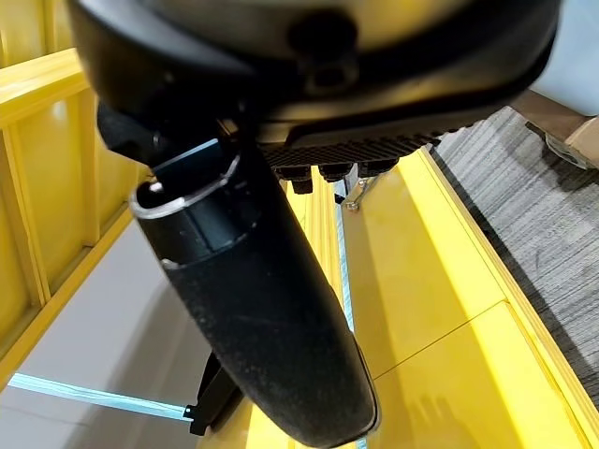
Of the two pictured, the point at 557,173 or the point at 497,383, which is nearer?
the point at 497,383

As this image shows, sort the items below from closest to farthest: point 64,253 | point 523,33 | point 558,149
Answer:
1. point 523,33
2. point 64,253
3. point 558,149

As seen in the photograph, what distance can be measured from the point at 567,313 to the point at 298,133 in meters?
0.78

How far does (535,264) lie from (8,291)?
1039 millimetres

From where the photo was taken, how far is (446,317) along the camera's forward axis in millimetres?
597

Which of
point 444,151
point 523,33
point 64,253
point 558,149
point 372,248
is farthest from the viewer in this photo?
point 444,151

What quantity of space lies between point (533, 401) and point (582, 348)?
9.35 inches

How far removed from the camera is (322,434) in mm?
87

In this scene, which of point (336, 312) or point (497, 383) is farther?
point (497, 383)

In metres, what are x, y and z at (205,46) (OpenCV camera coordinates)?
(-0.015, -0.029, 0.044)

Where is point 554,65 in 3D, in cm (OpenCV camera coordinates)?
(38.8, -25.4, 41.8)

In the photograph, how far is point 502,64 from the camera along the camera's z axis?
0.05 m

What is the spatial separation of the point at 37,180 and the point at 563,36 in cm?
77.1

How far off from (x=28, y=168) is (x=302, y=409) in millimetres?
474

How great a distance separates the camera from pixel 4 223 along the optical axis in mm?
365

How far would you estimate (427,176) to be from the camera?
2.737 feet

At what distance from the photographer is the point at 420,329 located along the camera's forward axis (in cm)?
65.0

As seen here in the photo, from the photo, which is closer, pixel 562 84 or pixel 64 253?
pixel 562 84

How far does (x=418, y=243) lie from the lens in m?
0.77

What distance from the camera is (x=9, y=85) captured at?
0.29m

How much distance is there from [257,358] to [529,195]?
35.97 inches

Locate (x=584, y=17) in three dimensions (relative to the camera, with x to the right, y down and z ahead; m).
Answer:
(0.394, -0.298, 0.369)

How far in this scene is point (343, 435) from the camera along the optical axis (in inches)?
3.54
